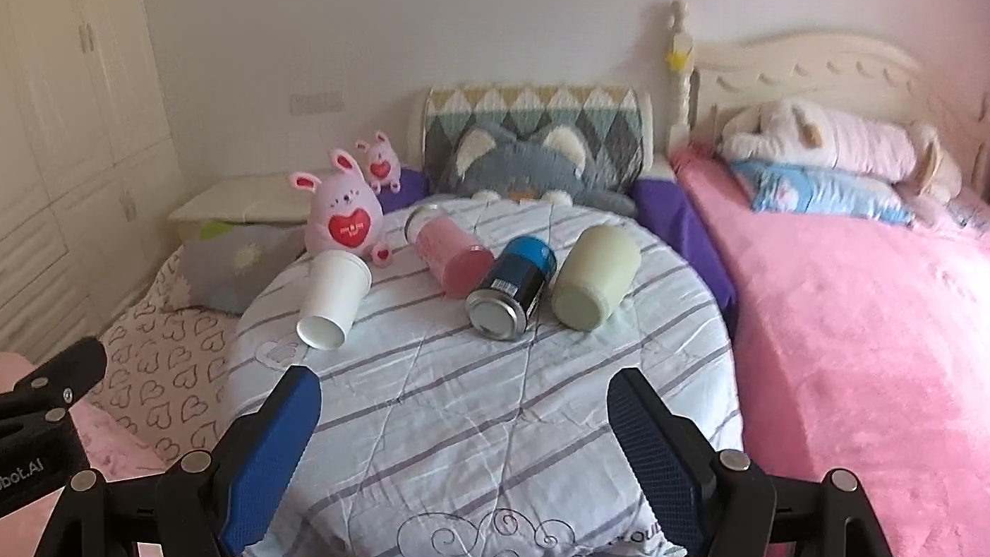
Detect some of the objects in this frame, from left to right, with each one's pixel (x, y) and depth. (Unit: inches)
1. gray plush pillow: [224, 270], 48.9 in
2. white paper cup: [339, 280], 17.7 in
3. pink bunny toy: [345, 214], 21.9 in
4. pink bunny toy: [383, 168], 46.8 in
5. pink plastic bottle: [456, 258], 18.8 in
6. black and blue can: [504, 303], 16.1 in
7. gray plush pillow: [555, 165], 44.9 in
8. light green cup: [598, 272], 16.4 in

